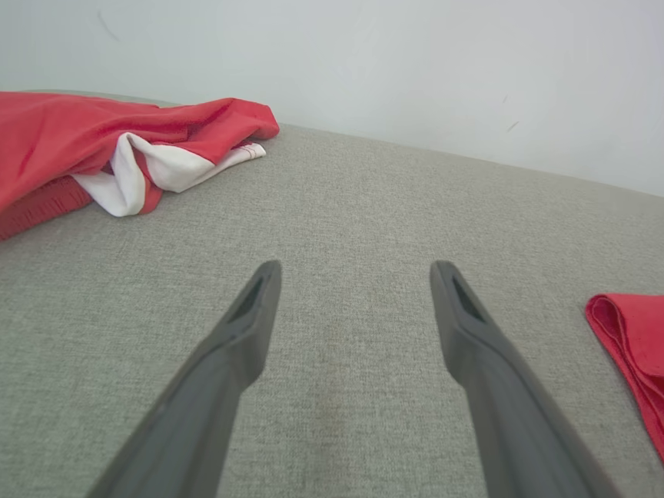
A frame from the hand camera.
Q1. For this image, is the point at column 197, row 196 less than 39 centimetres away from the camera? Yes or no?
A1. Yes

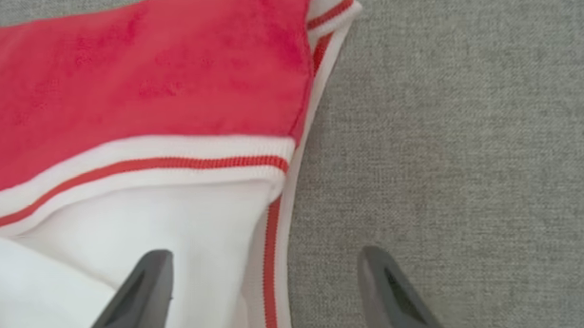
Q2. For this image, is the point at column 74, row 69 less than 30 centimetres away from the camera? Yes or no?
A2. Yes

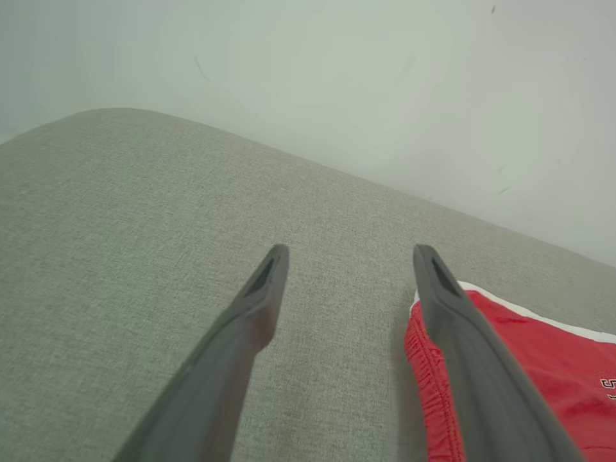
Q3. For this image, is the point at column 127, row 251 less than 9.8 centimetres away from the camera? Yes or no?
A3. No

